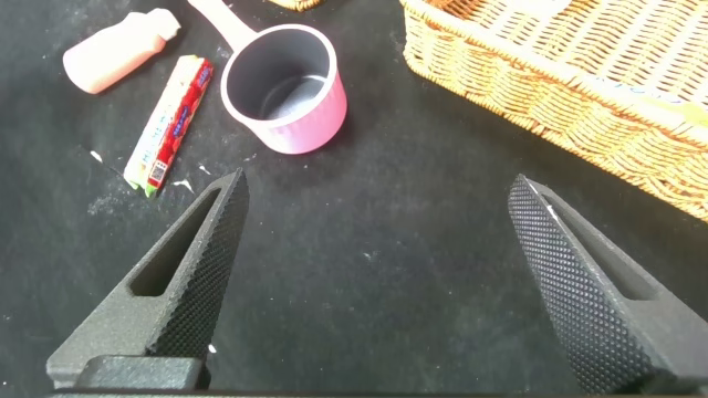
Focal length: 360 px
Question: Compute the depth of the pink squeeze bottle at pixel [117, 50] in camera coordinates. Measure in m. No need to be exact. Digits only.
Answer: 0.35

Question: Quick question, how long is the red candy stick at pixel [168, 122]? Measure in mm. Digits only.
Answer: 131

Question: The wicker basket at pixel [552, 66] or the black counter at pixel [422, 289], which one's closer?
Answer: wicker basket

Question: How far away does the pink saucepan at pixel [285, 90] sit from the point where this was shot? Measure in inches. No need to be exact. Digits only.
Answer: 12

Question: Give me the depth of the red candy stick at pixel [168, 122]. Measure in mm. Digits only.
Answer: 313

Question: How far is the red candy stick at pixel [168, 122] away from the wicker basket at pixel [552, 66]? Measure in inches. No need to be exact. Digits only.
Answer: 12

